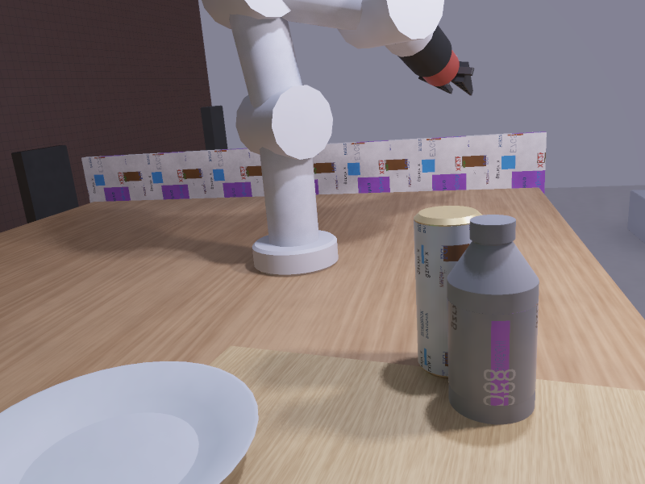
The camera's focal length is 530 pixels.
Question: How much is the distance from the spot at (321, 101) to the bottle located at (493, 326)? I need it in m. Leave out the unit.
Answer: 0.424

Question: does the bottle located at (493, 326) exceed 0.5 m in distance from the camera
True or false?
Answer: false

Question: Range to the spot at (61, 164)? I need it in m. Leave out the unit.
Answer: 2.443

